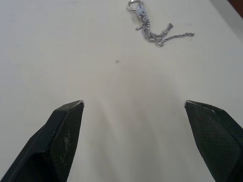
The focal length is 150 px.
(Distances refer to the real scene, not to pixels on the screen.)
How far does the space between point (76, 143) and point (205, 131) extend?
2.74 inches

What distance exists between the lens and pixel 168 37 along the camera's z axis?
6.81 inches

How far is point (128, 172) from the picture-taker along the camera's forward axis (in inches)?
4.98

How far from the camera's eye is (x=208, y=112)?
7.6cm

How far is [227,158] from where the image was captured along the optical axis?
0.062 meters

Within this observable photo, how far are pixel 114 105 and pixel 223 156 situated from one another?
99 mm

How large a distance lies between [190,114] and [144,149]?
0.199ft

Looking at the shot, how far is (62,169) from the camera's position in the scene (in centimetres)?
6.4

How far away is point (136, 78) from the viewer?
15.6 cm

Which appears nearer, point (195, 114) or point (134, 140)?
point (195, 114)

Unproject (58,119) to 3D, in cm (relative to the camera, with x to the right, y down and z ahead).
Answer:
(-2.9, 1.3, 6.8)

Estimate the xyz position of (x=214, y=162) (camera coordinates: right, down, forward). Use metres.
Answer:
(0.044, 0.034, 0.070)

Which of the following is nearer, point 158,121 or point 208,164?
point 208,164

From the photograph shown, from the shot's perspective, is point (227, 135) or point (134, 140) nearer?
point (227, 135)

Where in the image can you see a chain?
[147, 31]

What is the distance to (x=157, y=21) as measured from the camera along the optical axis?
0.180 metres

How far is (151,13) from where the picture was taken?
18.4 cm

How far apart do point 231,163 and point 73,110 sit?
0.076 meters
